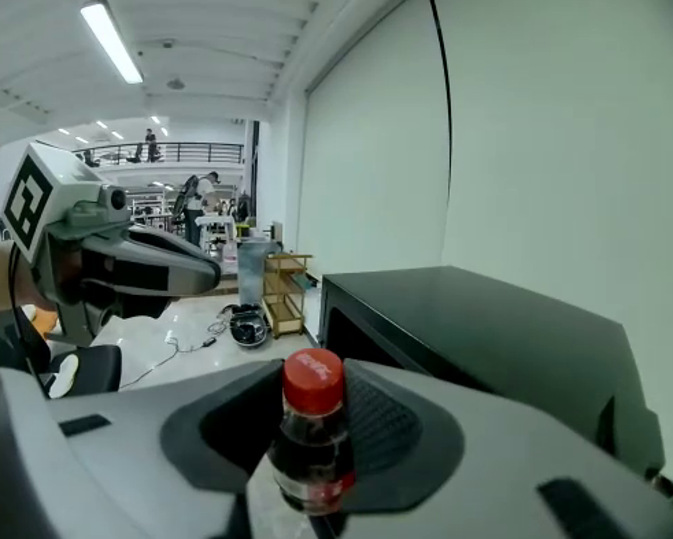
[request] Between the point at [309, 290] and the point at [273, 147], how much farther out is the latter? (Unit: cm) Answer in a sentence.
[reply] How much farther the point at [273, 147] is than the point at [309, 290] from the camera: 57 centimeters.
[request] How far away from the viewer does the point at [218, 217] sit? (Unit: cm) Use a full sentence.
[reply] The camera's distance to the point at [218, 217] comes out to 317 centimeters.
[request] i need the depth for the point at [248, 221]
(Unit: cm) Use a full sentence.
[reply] The camera's distance to the point at [248, 221] comes out to 464 centimeters.
